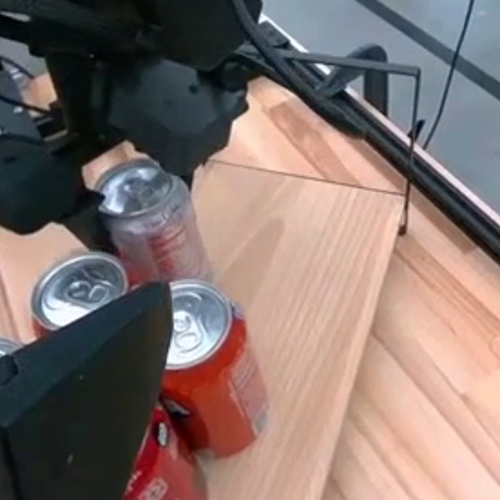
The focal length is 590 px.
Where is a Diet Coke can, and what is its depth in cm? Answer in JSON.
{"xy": [84, 281], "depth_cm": 33.6}
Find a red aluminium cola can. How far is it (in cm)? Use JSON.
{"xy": [163, 466], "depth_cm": 28.8}
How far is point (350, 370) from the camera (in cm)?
41.9
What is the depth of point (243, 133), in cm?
66.7
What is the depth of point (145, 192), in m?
0.37
